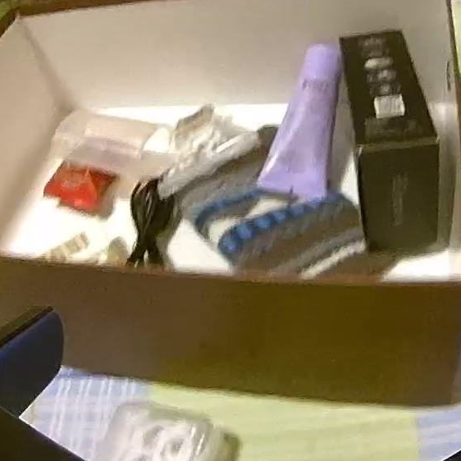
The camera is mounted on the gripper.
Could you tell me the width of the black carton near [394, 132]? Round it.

about 0.04 meters

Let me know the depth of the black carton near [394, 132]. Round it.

about 0.31 meters

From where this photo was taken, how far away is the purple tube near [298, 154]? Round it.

about 0.40 meters

